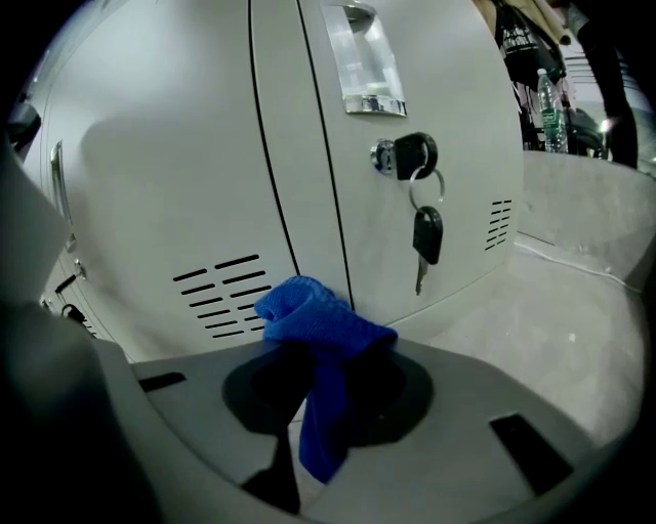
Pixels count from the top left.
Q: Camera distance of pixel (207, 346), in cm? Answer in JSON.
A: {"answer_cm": 10.4}
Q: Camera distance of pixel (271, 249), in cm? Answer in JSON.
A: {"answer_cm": 8.8}
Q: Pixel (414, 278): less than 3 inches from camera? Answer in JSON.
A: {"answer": false}
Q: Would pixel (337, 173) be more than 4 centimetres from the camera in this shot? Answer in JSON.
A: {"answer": true}
